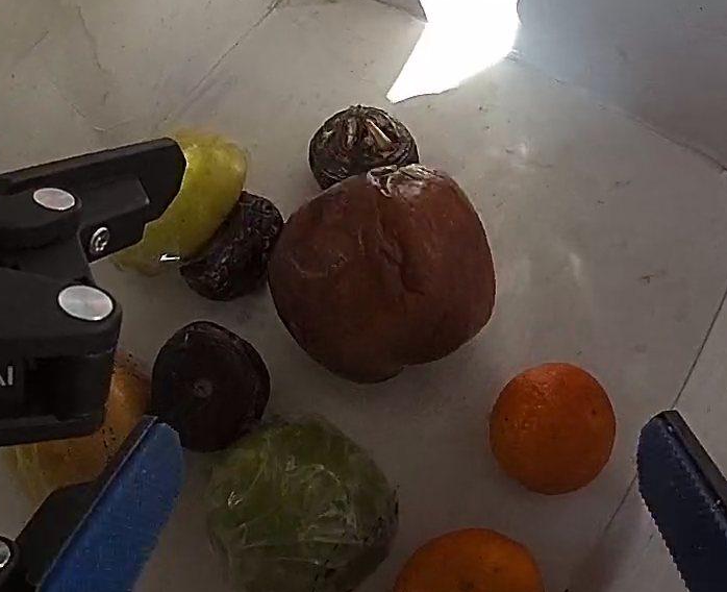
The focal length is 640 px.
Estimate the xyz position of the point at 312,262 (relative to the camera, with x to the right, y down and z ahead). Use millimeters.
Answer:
(-14, -9, 177)

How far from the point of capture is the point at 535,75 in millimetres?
257

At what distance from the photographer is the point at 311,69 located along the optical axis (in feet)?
0.892

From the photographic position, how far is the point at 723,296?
0.210 metres

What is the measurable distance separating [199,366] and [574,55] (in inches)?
7.38

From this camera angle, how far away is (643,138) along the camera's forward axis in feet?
0.785

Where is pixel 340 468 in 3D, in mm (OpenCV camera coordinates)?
(-7, 49, 177)

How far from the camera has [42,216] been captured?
0.090 metres

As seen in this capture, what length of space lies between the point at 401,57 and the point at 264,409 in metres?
0.160

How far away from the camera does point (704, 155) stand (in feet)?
0.754

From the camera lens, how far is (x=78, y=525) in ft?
0.270

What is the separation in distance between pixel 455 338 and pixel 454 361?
0.033 m

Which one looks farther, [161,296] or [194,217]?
[161,296]

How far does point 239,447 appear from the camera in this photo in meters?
0.187

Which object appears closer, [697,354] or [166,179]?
[166,179]

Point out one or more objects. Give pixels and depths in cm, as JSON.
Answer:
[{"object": "yellow-green fruit", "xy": [201, 189], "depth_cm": 21.1}, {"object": "large brown wrinkled fruit", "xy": [383, 277], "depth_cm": 17.2}, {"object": "green wrapped fruit", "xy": [302, 512], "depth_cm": 17.0}]

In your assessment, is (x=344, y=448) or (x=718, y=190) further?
(x=718, y=190)

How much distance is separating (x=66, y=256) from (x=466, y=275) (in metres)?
0.114
